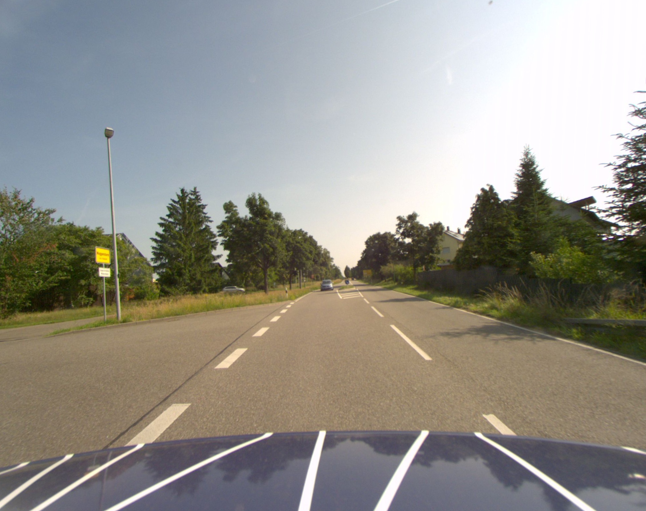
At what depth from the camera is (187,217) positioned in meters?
40.2

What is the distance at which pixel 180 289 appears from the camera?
37.5 m

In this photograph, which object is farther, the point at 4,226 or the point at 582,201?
the point at 582,201

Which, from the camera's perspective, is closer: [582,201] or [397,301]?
[397,301]

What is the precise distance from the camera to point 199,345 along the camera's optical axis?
783 cm

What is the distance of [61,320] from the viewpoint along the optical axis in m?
18.6

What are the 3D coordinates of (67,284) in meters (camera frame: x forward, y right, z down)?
(23.90, -20.26, 2.31)

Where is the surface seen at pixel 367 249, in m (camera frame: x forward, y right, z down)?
(59.19, 8.68, -0.99)

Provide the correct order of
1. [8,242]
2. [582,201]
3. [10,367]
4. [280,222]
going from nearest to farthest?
[10,367], [8,242], [280,222], [582,201]

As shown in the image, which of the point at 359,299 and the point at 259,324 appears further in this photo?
the point at 359,299

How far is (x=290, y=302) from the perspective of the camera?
22.3m

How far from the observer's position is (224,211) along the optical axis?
29.7 meters

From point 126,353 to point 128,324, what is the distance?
562 cm

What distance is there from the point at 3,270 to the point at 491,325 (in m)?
25.7

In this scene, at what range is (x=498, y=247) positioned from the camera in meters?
18.5

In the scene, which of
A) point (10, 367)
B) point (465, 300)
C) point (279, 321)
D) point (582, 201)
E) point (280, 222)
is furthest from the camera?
point (582, 201)

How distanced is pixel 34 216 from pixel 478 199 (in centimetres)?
2835

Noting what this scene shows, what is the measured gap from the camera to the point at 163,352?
723 centimetres

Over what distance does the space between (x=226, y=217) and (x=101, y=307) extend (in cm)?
1355

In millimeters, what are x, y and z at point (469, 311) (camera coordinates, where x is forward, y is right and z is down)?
(11805, 5767, 2223)

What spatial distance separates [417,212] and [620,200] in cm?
2812

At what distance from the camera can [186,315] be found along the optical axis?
45.9 ft

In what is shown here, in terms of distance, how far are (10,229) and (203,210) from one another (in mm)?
23799
